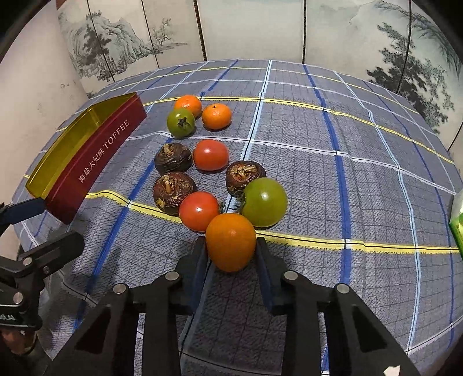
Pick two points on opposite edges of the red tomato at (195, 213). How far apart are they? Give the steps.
Actual size ≈ 3.1 cm
Opposite edges: (186, 226), (211, 193)
Size in pixels = √((211 − 186)² + (226 − 193)²) = 41 px
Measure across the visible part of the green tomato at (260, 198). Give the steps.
Actual size ≈ 3.5 cm
Opposite edges: (246, 185), (281, 219)
Size in pixels = √((281 − 246)² + (219 − 185)²) = 49 px
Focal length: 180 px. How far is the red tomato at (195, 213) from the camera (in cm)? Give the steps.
Depth = focal length × actual size ÷ size in pixels = 180 × 3.1 ÷ 41 = 13.6 cm
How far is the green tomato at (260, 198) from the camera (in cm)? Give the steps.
Depth = focal length × actual size ÷ size in pixels = 180 × 3.5 ÷ 49 = 12.9 cm
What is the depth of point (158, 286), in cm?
6.7
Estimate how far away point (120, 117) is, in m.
0.215
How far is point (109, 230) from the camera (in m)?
0.145
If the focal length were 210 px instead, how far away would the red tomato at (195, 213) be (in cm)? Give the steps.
Depth = focal length × actual size ÷ size in pixels = 210 × 3.1 ÷ 41 = 15.9 cm
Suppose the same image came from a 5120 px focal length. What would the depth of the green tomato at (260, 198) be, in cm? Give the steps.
Depth = focal length × actual size ÷ size in pixels = 5120 × 3.5 ÷ 49 = 365.7 cm
